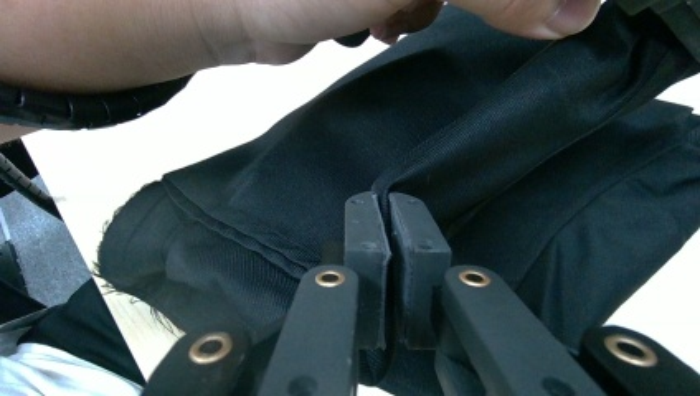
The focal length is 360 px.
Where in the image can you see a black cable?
(75,103)

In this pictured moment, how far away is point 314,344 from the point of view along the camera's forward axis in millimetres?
53

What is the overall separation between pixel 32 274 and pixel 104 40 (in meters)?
1.396

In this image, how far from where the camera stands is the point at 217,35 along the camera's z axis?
102 mm

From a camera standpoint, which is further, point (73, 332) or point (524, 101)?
point (73, 332)

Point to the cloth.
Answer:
(510, 149)

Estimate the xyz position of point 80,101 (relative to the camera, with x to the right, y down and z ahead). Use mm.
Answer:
(-80, -29, 106)

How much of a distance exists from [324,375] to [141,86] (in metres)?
0.109

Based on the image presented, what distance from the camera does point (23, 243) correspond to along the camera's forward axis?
1193mm

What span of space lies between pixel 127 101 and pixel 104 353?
0.843 ft

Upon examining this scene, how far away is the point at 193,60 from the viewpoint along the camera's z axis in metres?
0.108

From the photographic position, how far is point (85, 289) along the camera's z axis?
328mm

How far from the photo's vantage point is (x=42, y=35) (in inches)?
3.60

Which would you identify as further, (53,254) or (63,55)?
(53,254)

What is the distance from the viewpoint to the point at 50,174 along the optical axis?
305mm

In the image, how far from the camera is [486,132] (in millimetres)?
97

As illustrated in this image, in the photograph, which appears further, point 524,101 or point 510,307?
point 524,101

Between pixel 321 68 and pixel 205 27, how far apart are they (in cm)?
19.7

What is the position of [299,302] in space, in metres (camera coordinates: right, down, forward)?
(-0.009, 0.018, 0.063)
